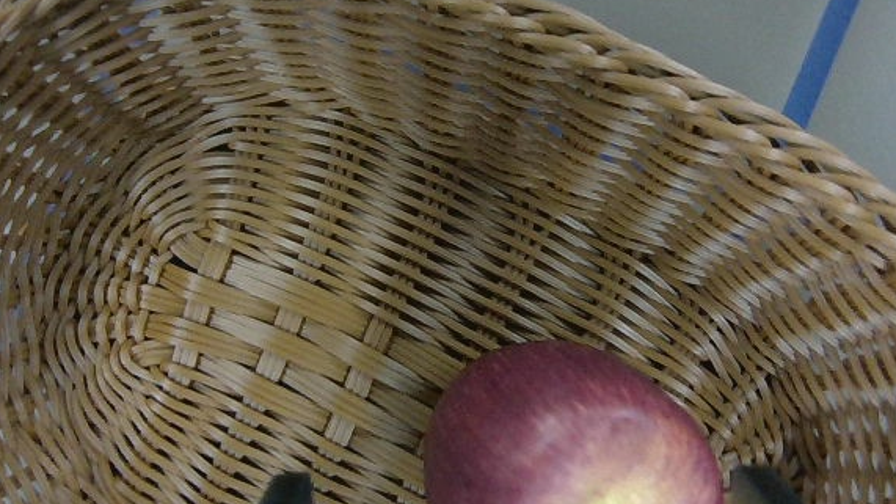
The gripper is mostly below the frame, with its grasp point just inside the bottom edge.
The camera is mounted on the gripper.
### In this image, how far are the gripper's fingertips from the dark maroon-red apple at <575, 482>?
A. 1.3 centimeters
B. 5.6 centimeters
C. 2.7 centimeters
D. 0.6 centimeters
C. 2.7 centimeters

